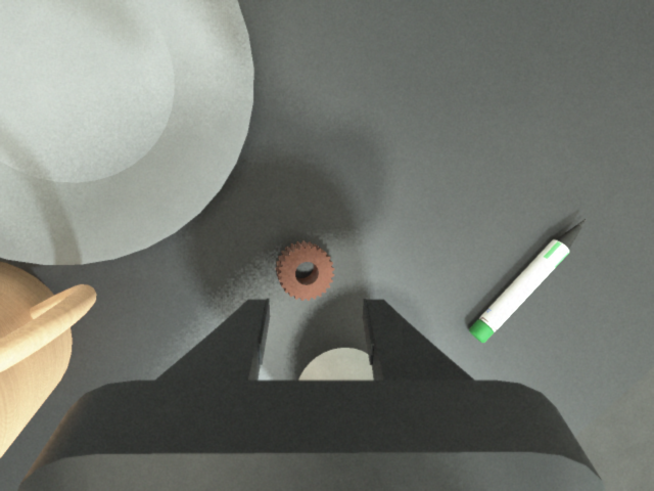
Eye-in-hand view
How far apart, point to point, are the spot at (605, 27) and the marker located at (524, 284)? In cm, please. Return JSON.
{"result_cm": 17.2}

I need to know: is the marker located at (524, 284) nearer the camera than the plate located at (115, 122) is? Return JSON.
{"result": false}

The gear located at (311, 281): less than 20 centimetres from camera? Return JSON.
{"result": false}

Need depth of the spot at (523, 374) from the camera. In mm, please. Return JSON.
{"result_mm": 317}

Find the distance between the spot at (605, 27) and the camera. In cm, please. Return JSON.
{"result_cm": 28.6}

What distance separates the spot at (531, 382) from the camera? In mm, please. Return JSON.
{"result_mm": 320}

